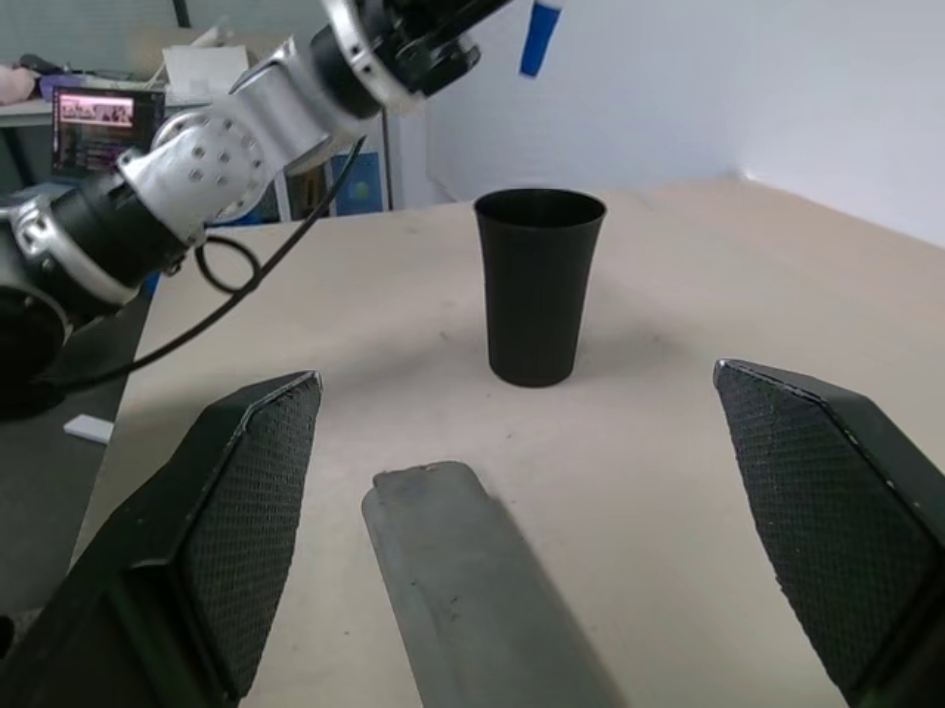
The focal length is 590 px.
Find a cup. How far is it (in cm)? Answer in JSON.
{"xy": [539, 288], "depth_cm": 33.9}
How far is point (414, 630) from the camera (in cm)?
21.0
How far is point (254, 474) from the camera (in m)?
0.074
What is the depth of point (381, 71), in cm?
26.9
